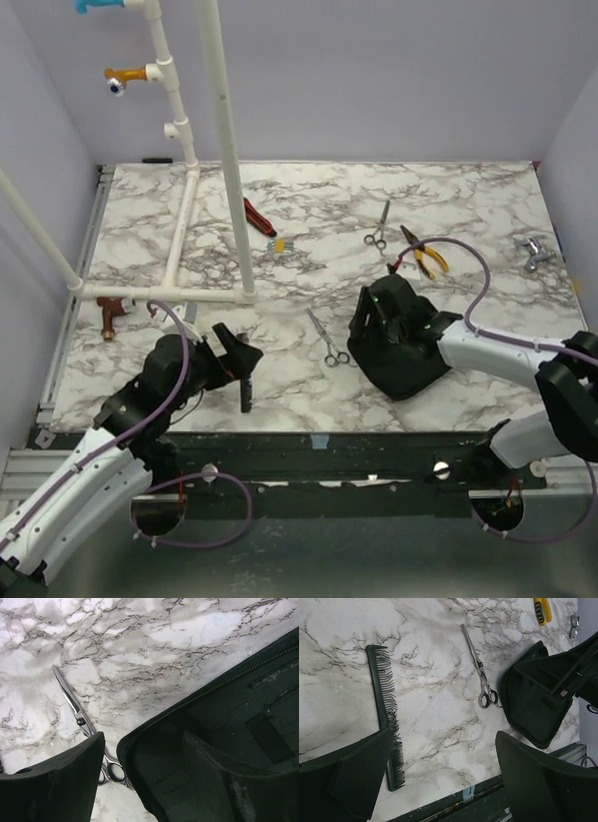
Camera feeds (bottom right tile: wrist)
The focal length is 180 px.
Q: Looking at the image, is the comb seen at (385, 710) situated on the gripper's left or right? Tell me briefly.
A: From what I can see, left.
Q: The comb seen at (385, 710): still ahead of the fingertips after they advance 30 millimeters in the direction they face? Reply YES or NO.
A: YES
